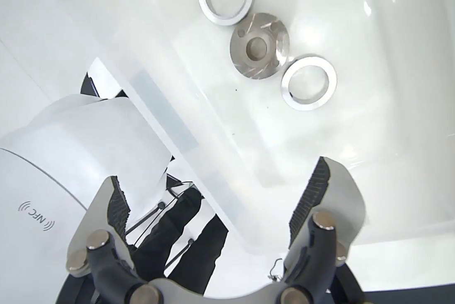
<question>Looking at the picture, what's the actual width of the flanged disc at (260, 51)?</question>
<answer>5.5 cm</answer>
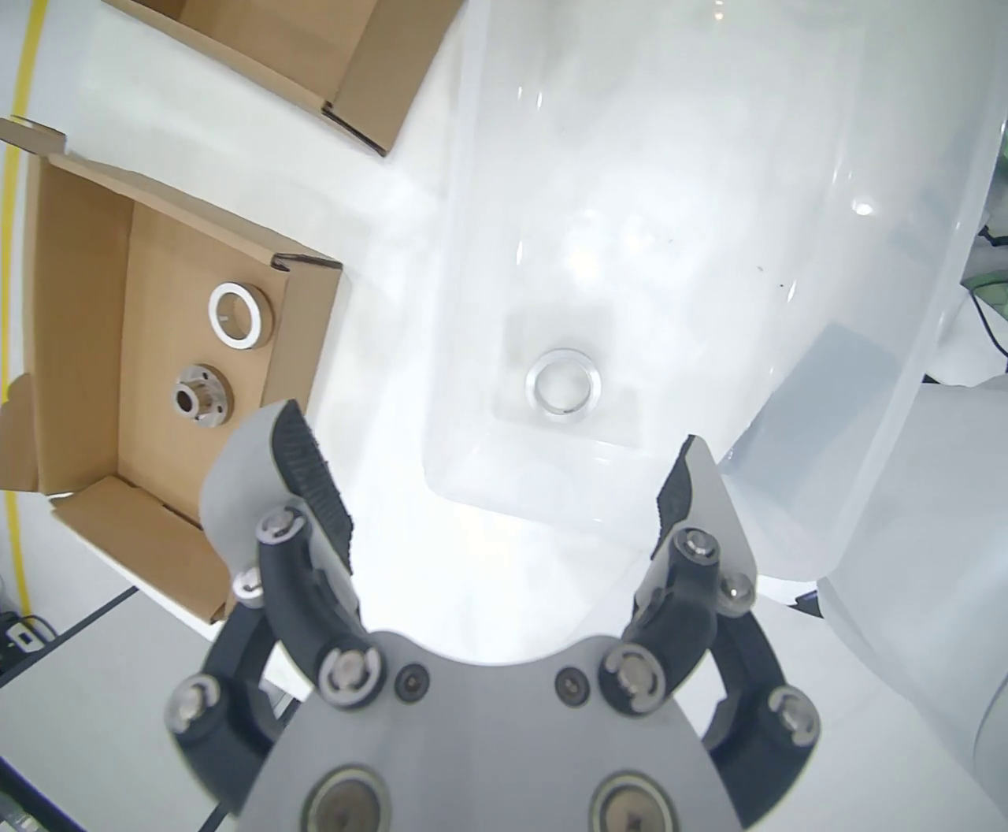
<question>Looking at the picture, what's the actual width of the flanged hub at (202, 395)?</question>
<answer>4.9 cm</answer>
